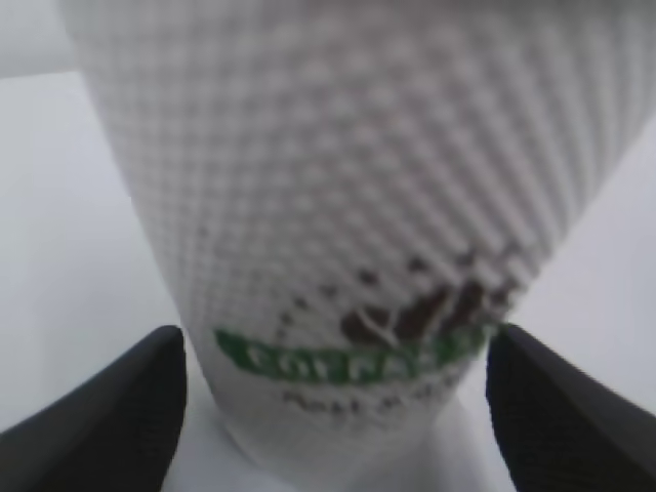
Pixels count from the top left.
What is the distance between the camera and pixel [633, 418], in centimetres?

Pixel [633, 418] sits about 7.6 cm away.

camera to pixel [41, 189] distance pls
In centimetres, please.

Roughly 19.3 cm from the viewpoint.

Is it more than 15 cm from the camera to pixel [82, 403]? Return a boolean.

false

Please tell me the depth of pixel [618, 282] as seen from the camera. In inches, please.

Looks like 7.3 in.

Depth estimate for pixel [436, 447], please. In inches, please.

About 5.2 in from the camera.

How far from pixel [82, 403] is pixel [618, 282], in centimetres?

My estimate is 17.9 cm.

